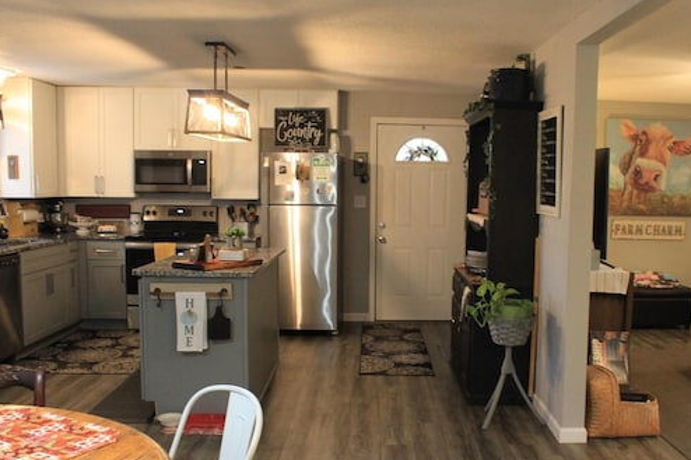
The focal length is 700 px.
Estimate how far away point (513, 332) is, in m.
4.164
